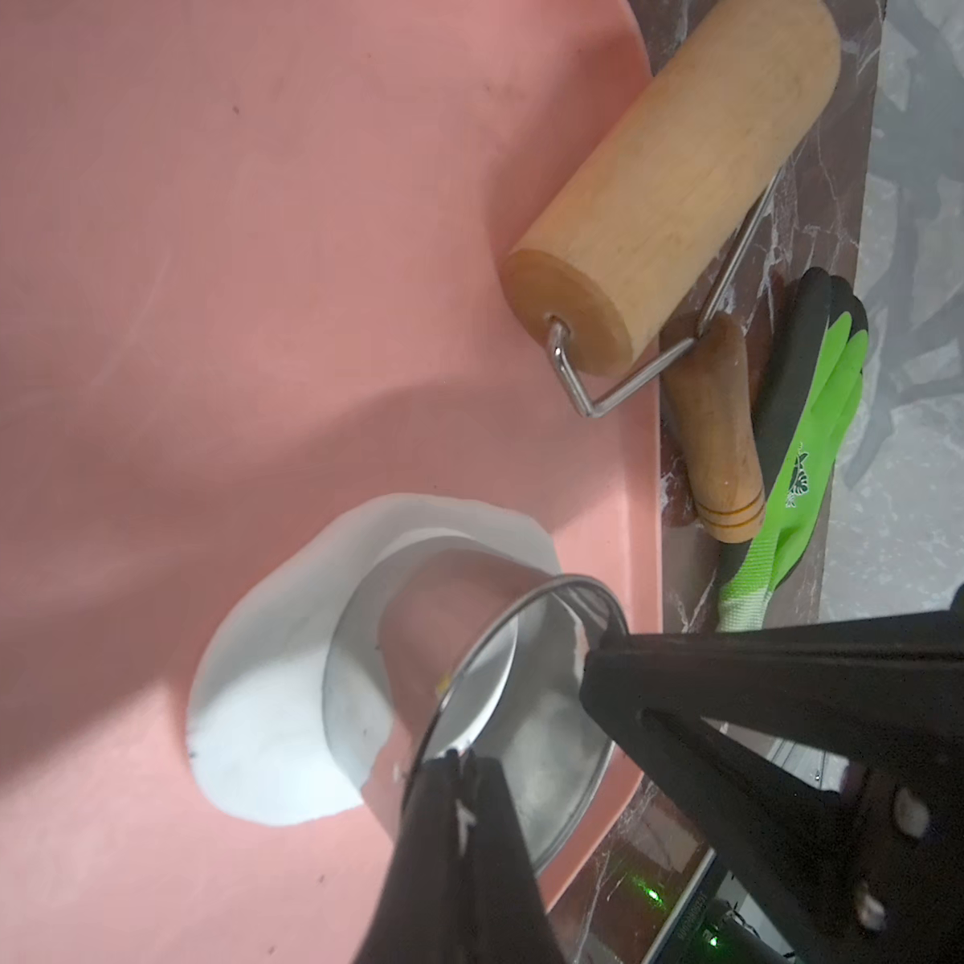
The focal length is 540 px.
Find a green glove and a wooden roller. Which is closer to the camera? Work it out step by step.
Green glove: pixel (803, 459), depth ≈ 31.5 cm
Wooden roller: pixel (627, 235), depth ≈ 11.9 cm
Depths: 11.9 < 31.5
Closer: wooden roller
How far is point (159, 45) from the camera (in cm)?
8.6
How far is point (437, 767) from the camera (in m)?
0.09
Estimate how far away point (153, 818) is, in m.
0.10
